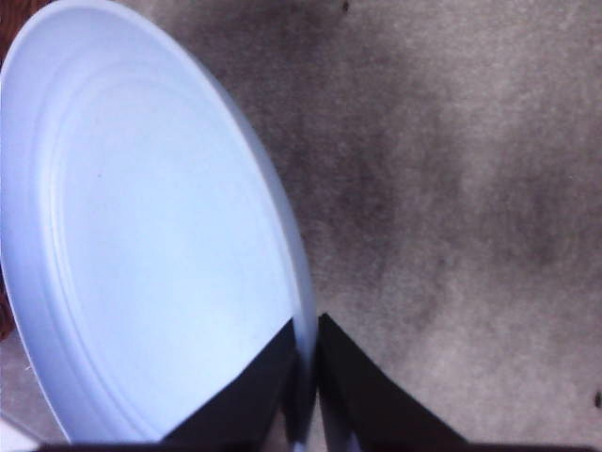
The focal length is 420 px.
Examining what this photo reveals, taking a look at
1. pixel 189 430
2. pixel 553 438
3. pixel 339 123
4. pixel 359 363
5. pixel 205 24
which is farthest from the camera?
pixel 205 24

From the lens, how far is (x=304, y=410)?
10.0 centimetres

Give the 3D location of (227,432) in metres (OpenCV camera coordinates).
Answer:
(-0.013, 0.033, 0.068)

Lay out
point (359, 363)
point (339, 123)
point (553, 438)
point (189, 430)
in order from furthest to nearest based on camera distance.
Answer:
point (339, 123) > point (553, 438) > point (359, 363) > point (189, 430)

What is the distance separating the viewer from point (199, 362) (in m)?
0.17

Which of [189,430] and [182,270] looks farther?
[182,270]

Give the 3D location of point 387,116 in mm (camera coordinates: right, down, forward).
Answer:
(30, -42, 165)

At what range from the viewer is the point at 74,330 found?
0.715ft

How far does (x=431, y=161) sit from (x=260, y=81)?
3.33 inches

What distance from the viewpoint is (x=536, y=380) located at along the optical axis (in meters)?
0.14

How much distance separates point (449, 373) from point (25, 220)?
21.0 centimetres

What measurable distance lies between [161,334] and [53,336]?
0.258 ft

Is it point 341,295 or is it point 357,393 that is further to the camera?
point 341,295

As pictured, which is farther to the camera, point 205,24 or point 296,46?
point 205,24

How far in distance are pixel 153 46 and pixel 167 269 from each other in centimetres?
8.3

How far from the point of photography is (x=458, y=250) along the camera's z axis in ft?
0.50

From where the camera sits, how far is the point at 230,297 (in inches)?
5.79

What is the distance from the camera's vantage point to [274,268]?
129 mm

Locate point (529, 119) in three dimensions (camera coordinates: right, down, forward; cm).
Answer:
(7.4, -3.5, 14.3)

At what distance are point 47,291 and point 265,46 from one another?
16.5 cm

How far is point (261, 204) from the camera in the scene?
9.5cm

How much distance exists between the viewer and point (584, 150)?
13.6 cm

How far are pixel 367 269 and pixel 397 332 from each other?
2.6cm
